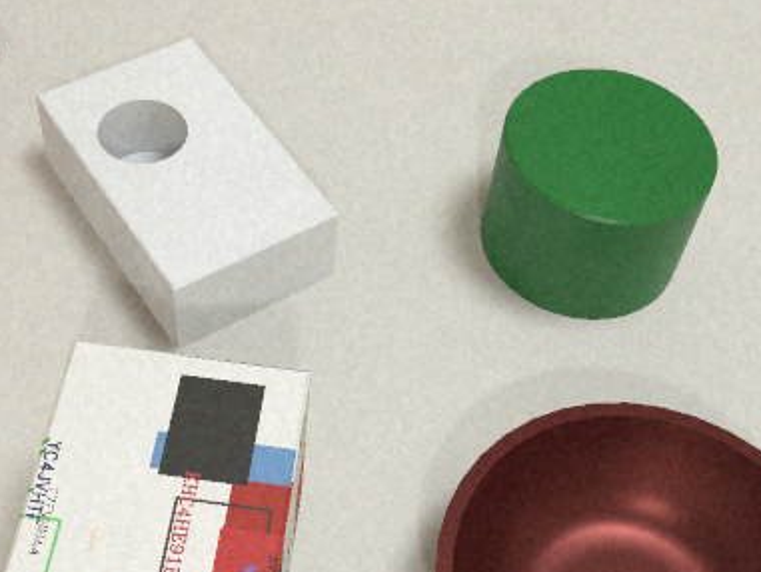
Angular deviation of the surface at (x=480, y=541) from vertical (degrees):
35°
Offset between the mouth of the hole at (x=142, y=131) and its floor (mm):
17 mm
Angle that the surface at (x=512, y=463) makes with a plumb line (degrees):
27°
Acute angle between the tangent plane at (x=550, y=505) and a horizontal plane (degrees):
44°
